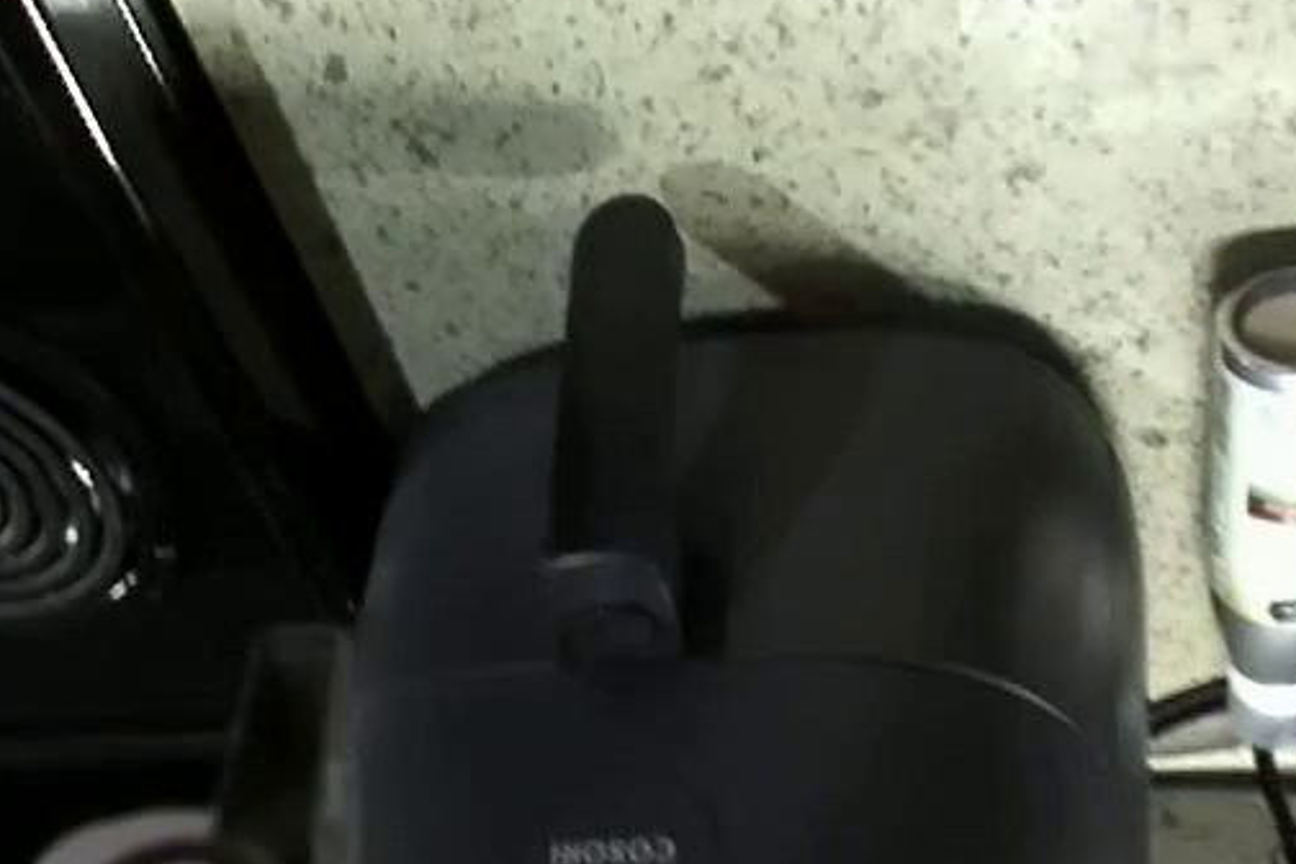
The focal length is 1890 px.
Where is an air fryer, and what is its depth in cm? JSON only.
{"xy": [824, 824], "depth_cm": 46.7}
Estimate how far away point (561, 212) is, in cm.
59.9
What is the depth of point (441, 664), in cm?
53.7
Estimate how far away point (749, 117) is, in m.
0.569
